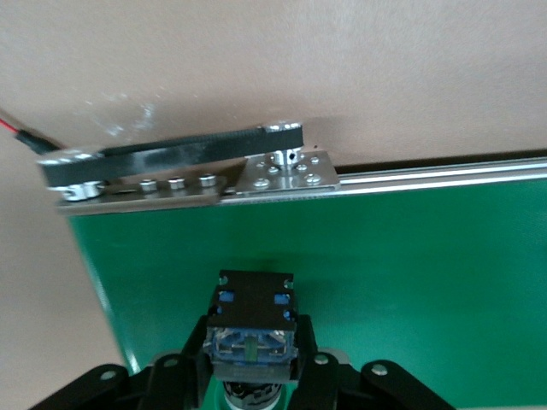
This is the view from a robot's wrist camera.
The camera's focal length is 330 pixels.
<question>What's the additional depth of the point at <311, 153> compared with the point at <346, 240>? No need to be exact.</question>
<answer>0.04m</answer>
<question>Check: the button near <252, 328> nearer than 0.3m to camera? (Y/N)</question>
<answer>Y</answer>
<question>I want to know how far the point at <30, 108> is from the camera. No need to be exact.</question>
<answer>0.20m</answer>
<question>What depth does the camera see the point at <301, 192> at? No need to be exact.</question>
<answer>0.15m</answer>
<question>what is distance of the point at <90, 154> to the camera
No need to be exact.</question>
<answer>0.15m</answer>
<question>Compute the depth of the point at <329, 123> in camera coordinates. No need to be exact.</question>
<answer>0.20m</answer>
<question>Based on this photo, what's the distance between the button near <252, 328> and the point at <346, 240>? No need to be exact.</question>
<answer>0.06m</answer>
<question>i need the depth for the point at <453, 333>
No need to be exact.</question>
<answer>0.18m</answer>
